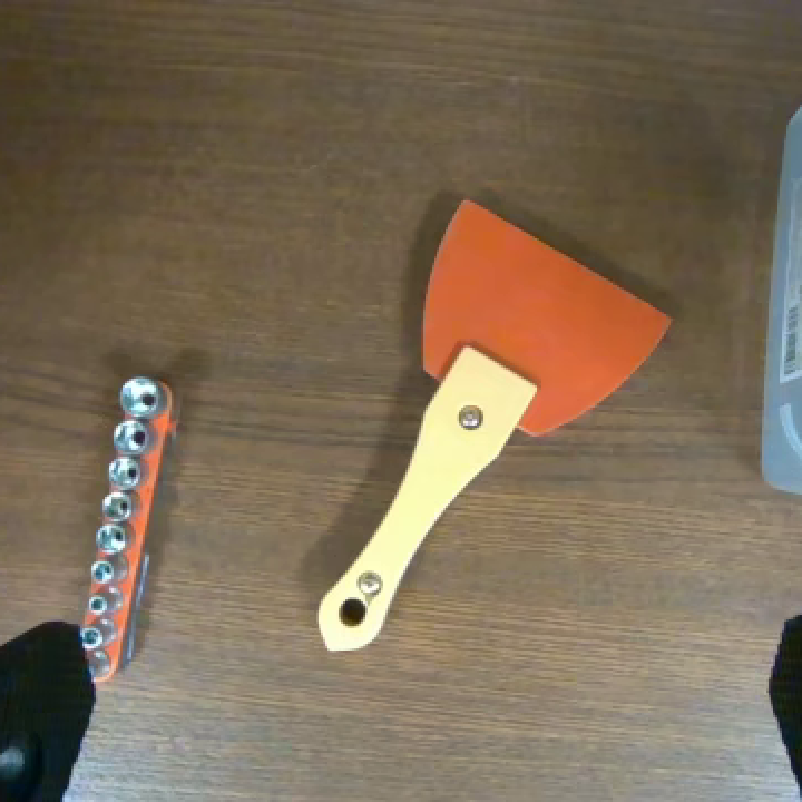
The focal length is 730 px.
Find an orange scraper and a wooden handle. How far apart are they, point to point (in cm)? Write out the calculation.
Orange scraper: pixel (540, 335), depth ≈ 29.1 cm
Wooden handle: pixel (475, 408), depth ≈ 28.7 cm
Difference across the image ≈ 3.9 cm
Depth difference = 29.1 - 28.7 = 0.4 cm
Straight-line distance = √(difference across the image² + depth difference²) = √(3.9² + 0.4²) = 3.9 cm
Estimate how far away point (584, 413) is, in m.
0.300
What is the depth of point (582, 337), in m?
0.291
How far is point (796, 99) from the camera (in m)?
0.315
